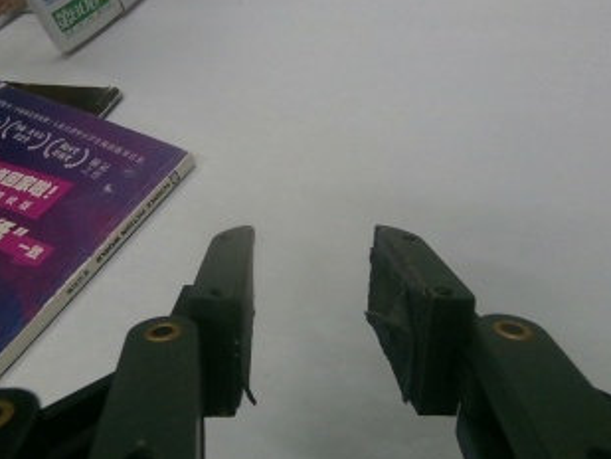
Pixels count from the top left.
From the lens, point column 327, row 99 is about 0.217m away.
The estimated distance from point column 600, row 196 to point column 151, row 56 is 0.257m.
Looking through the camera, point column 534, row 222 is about 0.156m away.
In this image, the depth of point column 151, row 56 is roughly 0.275m.
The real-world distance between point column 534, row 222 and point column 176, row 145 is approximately 0.162m.
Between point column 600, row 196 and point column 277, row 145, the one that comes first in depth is point column 600, row 196.
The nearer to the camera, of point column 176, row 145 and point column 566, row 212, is point column 566, row 212.
